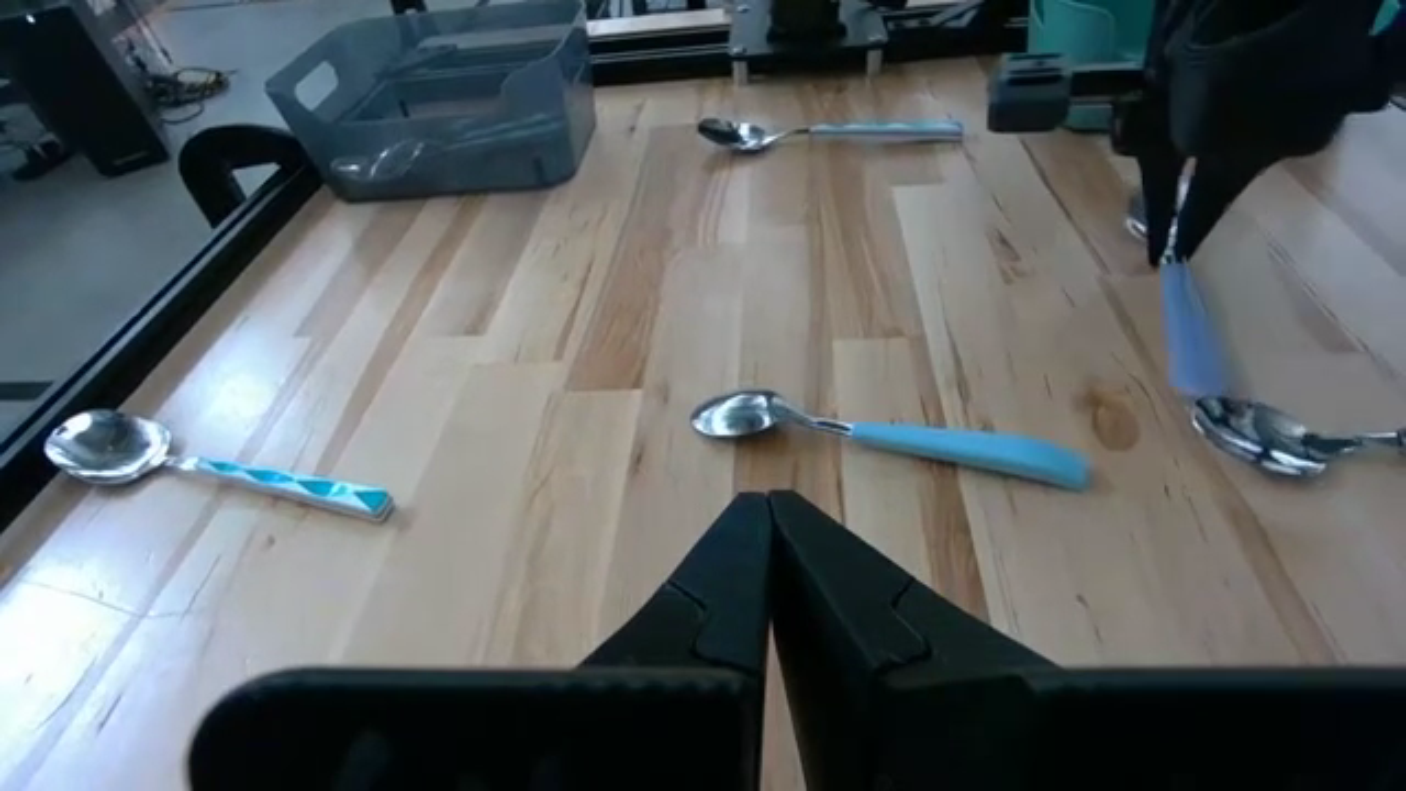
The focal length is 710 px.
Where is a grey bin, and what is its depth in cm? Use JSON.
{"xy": [411, 78], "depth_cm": 58.6}
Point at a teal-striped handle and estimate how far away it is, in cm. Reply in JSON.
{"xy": [348, 497], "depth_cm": 29.0}
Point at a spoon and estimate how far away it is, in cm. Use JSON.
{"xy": [110, 447], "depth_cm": 32.2}
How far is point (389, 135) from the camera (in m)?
0.468
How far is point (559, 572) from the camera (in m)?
0.263
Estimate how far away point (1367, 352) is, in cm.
29.7
